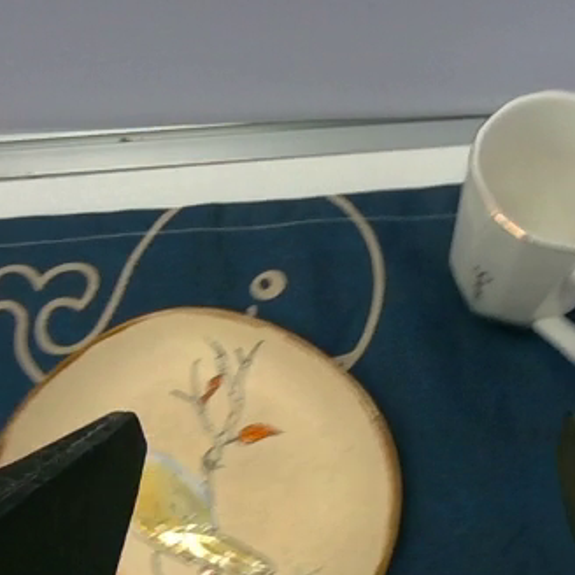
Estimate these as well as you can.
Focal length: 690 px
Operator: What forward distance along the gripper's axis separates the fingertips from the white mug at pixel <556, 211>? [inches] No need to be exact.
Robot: 7 inches.
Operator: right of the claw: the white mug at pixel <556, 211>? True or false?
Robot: True.
